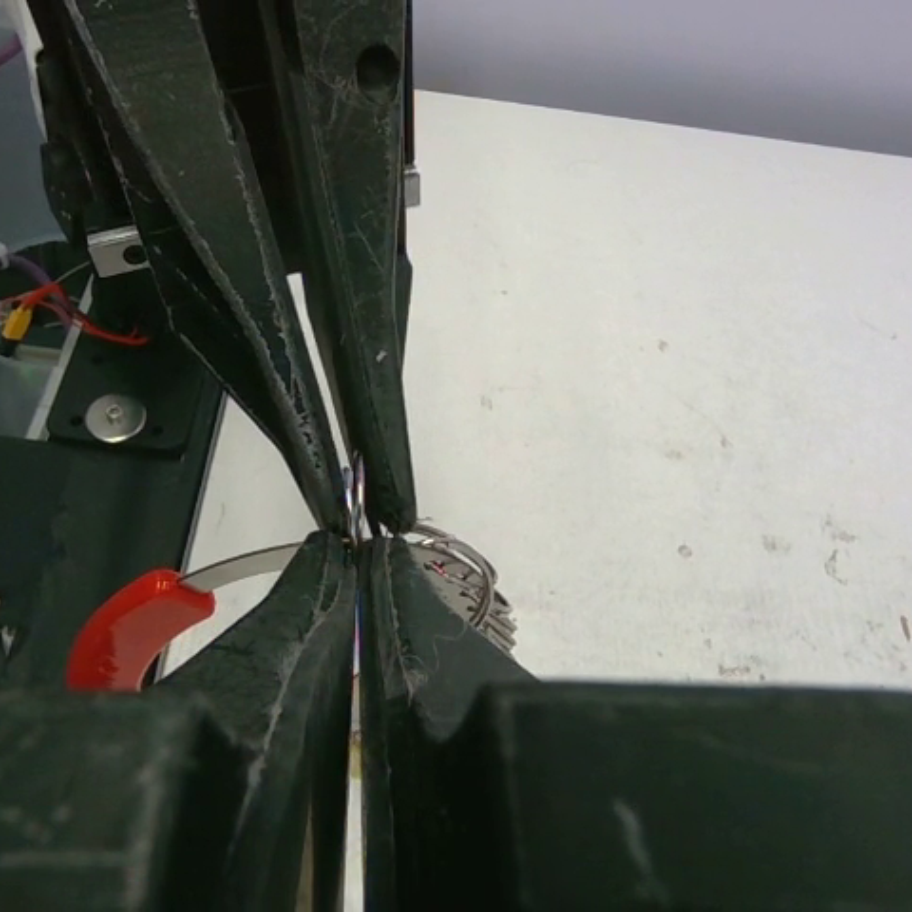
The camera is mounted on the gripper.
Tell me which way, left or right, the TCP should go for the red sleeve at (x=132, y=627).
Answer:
left
